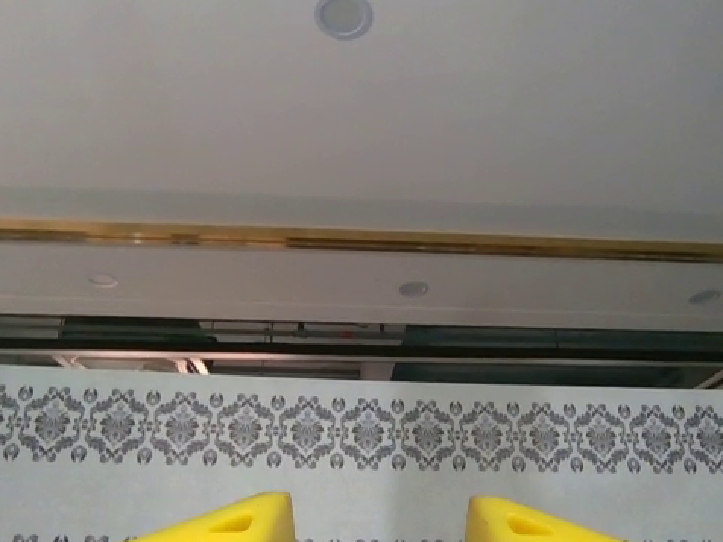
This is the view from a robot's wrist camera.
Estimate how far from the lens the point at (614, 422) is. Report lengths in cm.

60.2

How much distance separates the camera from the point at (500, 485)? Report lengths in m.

0.565

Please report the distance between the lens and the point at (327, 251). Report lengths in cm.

254.9

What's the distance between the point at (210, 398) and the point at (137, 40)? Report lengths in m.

1.364

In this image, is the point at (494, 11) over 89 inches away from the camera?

No.

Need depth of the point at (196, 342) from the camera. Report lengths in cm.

332.4

